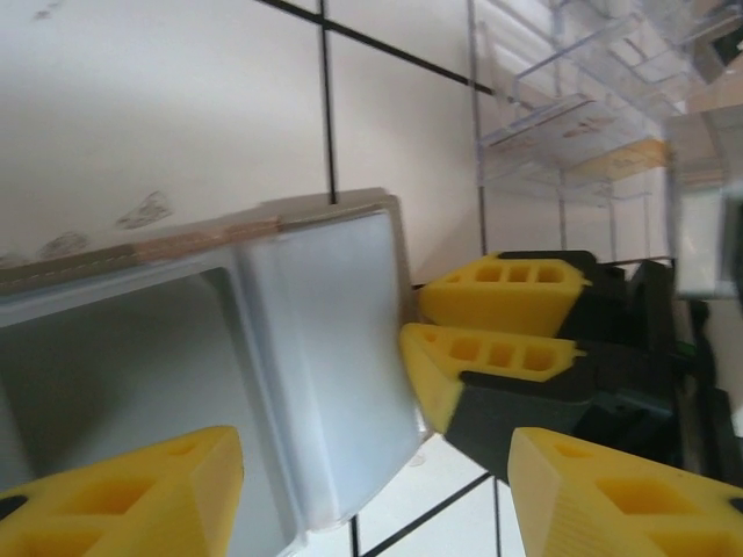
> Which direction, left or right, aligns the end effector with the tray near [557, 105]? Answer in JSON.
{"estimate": "right"}
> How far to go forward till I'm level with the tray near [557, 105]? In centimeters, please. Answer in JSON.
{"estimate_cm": 14.7}
